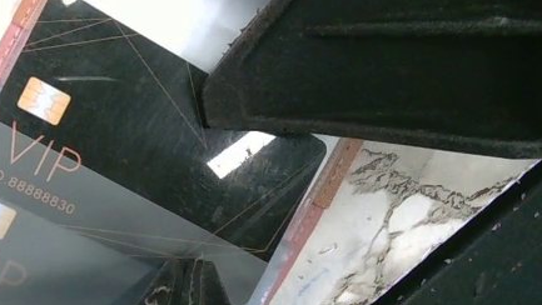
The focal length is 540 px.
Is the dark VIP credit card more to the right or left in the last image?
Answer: left
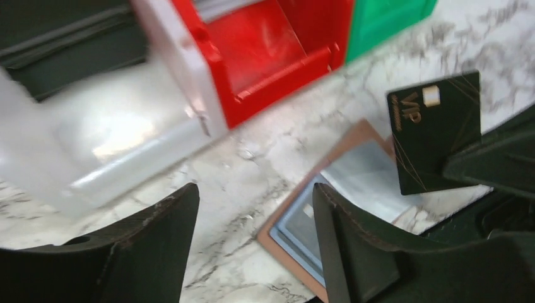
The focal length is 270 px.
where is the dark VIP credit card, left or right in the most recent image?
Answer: right
